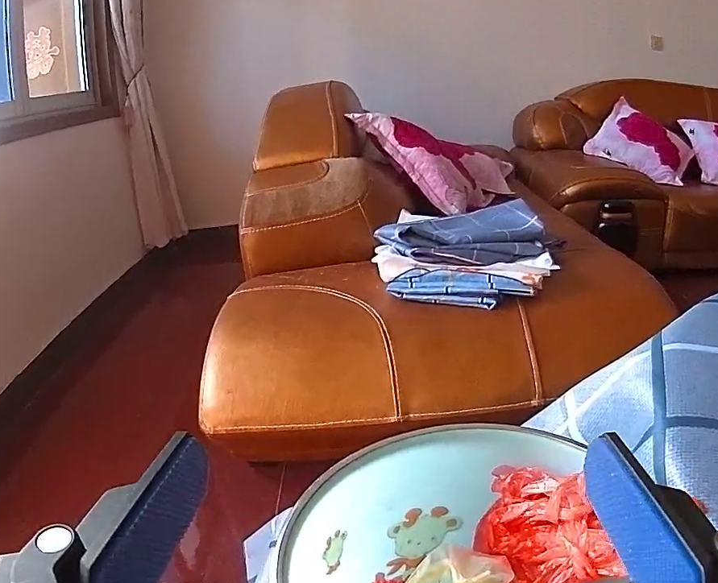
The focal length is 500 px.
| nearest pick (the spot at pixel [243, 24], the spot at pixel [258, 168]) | the spot at pixel [258, 168] |
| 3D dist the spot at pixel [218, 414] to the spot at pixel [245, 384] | 0.07 m |
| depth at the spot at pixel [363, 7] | 2.29 m |
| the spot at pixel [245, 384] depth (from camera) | 0.87 m |
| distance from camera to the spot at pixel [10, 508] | 0.98 m |
